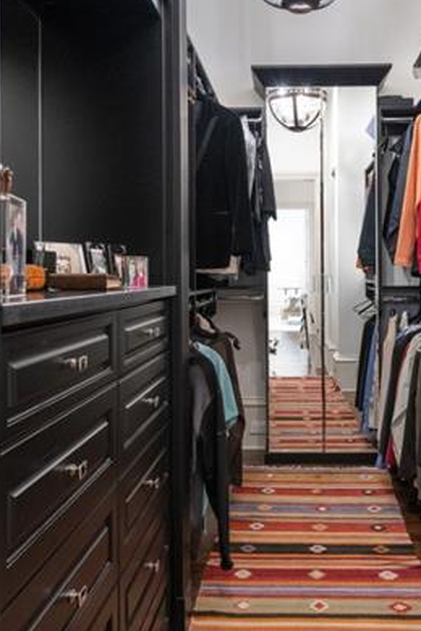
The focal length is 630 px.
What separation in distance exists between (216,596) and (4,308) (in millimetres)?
1756

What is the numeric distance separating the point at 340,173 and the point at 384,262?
2.12 feet

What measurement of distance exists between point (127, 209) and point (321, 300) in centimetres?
202

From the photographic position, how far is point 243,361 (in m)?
3.75

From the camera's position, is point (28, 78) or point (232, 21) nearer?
point (28, 78)

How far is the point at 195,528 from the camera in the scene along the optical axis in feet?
7.84

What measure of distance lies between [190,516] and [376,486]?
147 cm

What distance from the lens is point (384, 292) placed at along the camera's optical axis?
361cm

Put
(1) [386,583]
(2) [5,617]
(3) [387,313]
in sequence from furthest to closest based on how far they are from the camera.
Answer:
(3) [387,313] → (1) [386,583] → (2) [5,617]

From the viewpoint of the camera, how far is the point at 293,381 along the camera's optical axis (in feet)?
12.4

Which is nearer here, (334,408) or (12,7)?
(12,7)

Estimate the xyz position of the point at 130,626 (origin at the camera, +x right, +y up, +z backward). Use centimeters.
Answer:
(-17, -68, -145)

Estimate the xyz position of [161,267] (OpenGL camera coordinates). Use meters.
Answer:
(-0.14, 0.14, -1.86)

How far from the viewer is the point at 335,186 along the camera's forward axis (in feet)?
12.4

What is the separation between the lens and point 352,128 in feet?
12.4

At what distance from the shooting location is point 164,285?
72.3 inches

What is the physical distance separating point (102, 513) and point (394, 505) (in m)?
2.10

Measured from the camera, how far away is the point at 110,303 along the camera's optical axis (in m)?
1.21

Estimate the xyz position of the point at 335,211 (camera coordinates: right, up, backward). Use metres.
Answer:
(0.78, 0.65, -3.78)

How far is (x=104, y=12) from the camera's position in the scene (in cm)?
177

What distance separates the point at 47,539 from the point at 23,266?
42 centimetres

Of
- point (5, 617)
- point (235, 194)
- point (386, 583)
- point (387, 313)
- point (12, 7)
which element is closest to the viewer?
point (5, 617)

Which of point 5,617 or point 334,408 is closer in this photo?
point 5,617
